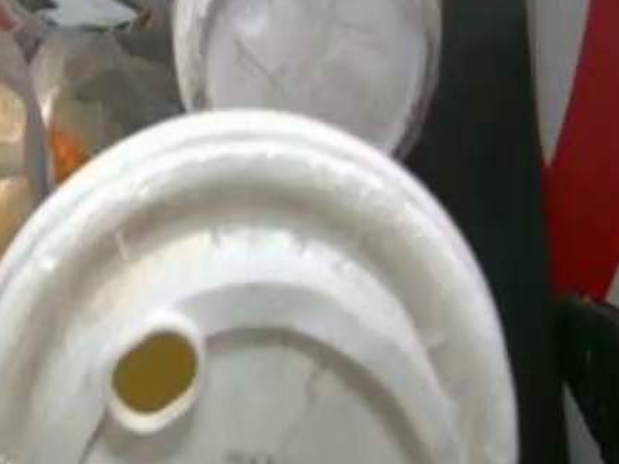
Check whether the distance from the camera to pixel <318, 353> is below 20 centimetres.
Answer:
yes
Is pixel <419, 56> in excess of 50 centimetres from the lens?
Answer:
no
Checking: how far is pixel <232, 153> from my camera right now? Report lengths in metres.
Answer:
0.095 metres
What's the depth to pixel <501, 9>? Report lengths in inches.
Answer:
15.4 inches
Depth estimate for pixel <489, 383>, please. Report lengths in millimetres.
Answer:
104 millimetres
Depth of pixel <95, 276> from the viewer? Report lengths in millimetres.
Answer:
94 millimetres
